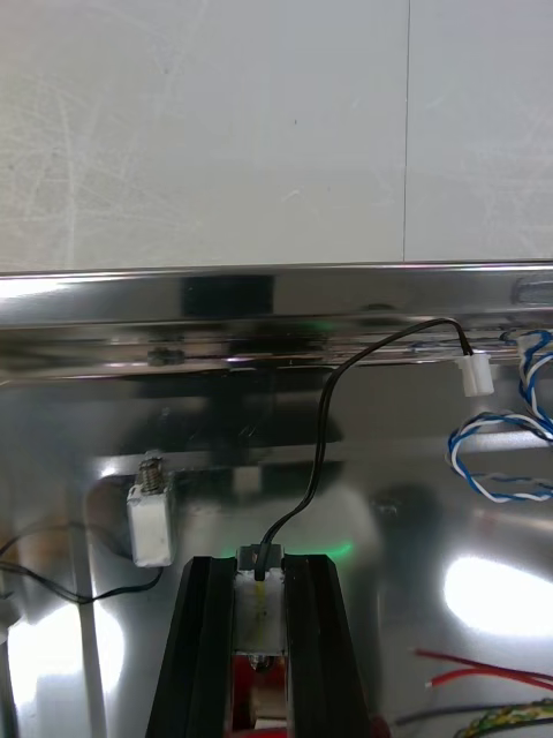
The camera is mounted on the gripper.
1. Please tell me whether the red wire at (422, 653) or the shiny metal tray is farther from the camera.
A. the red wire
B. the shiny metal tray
A. the red wire
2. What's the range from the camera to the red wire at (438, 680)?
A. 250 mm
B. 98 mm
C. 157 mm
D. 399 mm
C. 157 mm
